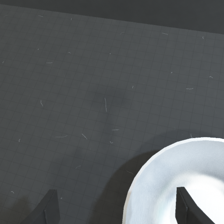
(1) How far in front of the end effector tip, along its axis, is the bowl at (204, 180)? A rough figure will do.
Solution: Roughly 4 in
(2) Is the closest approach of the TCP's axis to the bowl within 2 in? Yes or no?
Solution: No
